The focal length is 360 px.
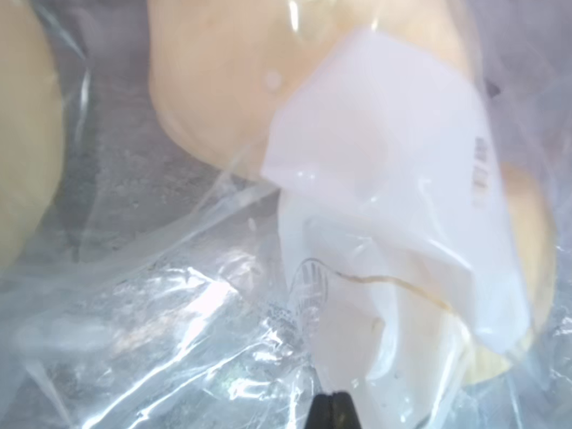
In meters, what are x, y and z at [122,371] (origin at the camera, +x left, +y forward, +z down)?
(0.057, 0.141, 0.053)

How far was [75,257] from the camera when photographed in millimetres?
126

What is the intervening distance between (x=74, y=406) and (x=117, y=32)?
0.388ft

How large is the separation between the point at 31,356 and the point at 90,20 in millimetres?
100

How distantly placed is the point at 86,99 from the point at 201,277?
66 mm

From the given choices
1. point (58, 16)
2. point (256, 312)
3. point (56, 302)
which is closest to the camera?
point (58, 16)

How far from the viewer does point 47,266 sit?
124mm

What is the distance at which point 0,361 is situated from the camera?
0.419 ft

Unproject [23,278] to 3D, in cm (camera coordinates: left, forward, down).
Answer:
(7.9, 12.3, 1.8)

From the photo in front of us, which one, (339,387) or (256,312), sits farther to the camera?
(256,312)

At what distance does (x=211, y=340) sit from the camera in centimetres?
15.0

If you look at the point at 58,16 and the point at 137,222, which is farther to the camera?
the point at 137,222

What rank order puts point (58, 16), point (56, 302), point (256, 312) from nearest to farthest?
point (58, 16) → point (56, 302) → point (256, 312)

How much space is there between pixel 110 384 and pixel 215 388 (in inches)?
1.51

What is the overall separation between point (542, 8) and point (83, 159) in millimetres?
207

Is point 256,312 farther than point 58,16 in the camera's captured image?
Yes

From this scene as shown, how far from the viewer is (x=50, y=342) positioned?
0.131 m

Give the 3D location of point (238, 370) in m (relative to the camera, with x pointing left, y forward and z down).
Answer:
(0.018, 0.157, 0.061)

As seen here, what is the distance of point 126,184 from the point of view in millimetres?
125

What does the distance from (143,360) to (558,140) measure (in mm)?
230

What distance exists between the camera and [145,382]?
0.477 ft

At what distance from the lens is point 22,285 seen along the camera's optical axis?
0.406 feet

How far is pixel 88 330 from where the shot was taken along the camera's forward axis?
5.27 inches
